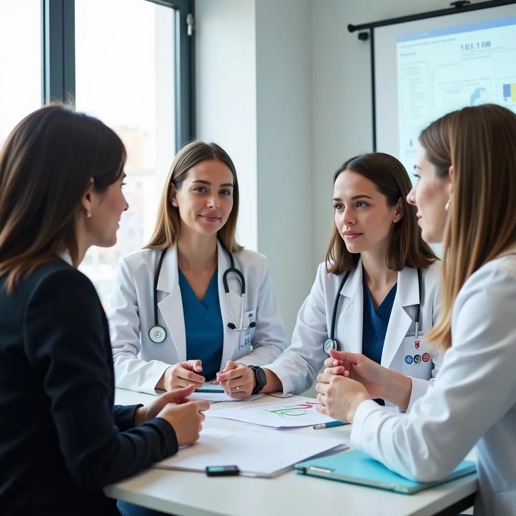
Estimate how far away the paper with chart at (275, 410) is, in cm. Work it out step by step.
Opposite edges: (206, 415), (317, 411)
Physical size across the view: about 27.1 cm
Apparent size = sqrt((317 - 206)^2 + (415 - 411)^2) = 111 px
Focal length: about 670 px
Depth = focal length * physical size / apparent size = 670 * 27.1 / 111 = 163.6 cm
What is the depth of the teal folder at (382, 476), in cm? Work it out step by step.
Opposite edges: (296, 465), (456, 478)
Physical size across the view: about 28.4 cm
Apparent size = sqrt((456 - 296)^2 + (478 - 465)^2) = 161 px
Depth = focal length * physical size / apparent size = 670 * 28.4 / 161 = 118.2 cm
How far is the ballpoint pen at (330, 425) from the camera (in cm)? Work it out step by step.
Opposite edges: (312, 428), (346, 422)
Physical size across the view: about 7.7 cm
Apparent size = sqrt((346 - 312)^2 + (428 - 422)^2) = 35 px
Depth = focal length * physical size / apparent size = 670 * 7.7 / 35 = 147.4 cm
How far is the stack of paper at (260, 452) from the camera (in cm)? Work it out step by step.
Opposite edges: (155, 466), (343, 444)
Physical size across the view: about 37.0 cm
Apparent size = sqrt((343 - 155)^2 + (466 - 444)^2) = 189 px
Depth = focal length * physical size / apparent size = 670 * 37.0 / 189 = 131.2 cm
